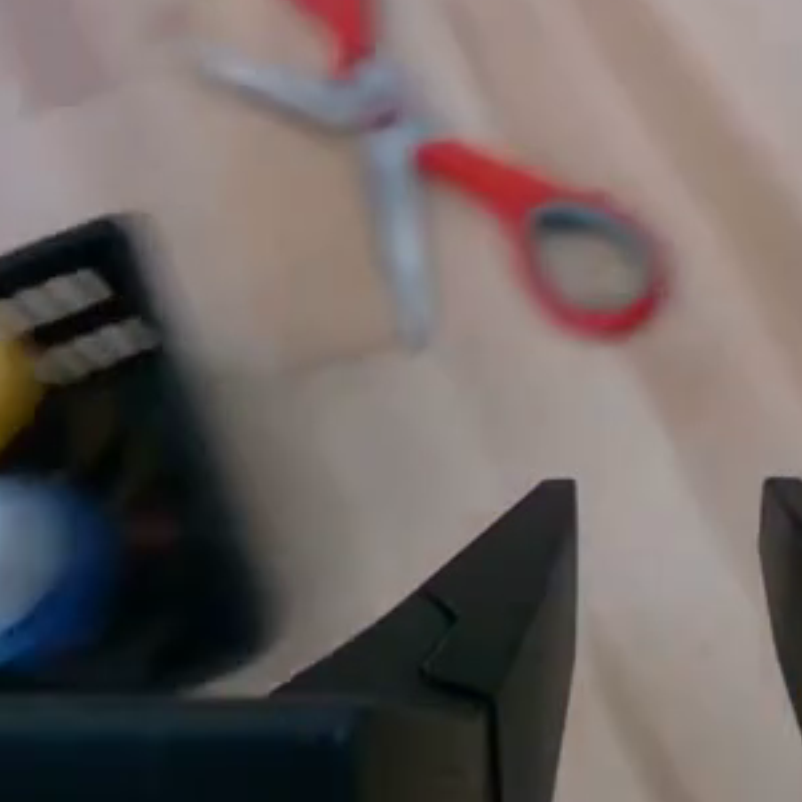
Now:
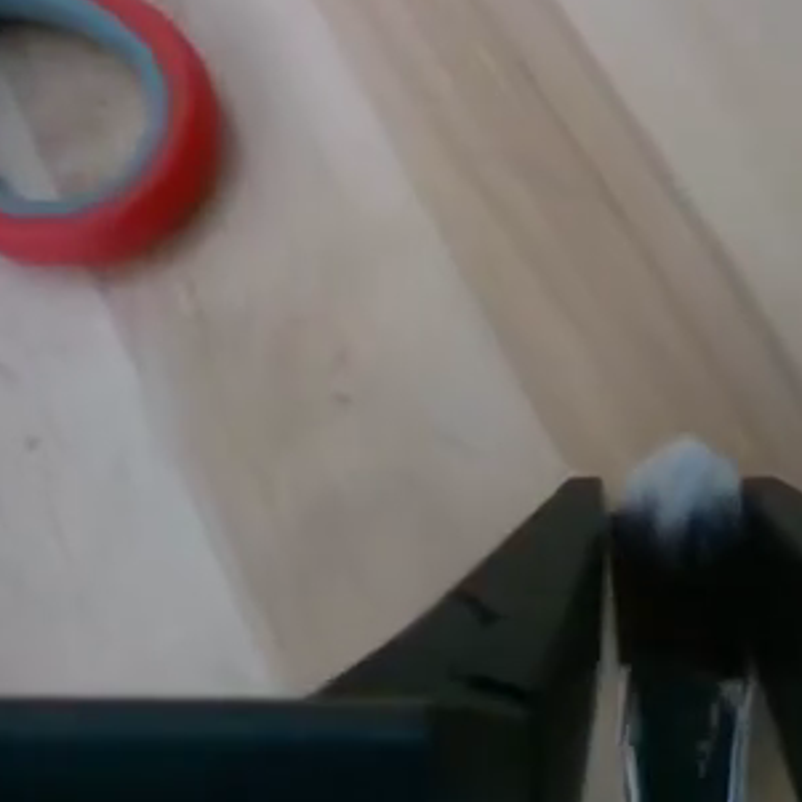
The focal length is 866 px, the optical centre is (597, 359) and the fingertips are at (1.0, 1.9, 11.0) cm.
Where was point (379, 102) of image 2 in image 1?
[730, 265]
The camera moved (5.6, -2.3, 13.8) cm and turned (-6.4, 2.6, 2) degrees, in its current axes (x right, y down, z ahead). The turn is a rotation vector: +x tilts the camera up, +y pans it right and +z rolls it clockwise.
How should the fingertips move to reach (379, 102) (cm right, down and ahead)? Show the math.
Same point in image 1: (730, 265)
Lens distortion: small
Corrected for the turn = (730, 265) rotated by (6.4, -2.6, -2) degrees = (687, 162)
Parallax in x = 687 - 379 = 308 px
Pixels from centre = 687 - 597 = 90 px
Depth = (focal length · move right - pixels from centre · move ahead) / parallax = (866 · 5.6 - 90 · 13.8) / 308 = (4849.6 - 1242) / 308 = 3607.6 / 308 = 11.7 cm
Right of the camera = (x - centre x) · depth / focal length = (379 - 597) · 11.7 / 866 = -2.9 cm
Down from the camera = (y - centre y) · depth / focal length = (102 - 359) · 11.7 / 866 = -3.5 cm
Offset = (right, down, depth) - fingertips = (-2.9, -3.5, 11.7) - (1.0, 1.9, 11.0) = (-3.9, -5.4, 0.7) cm
If I closed now, would that point be between the fingertips? no
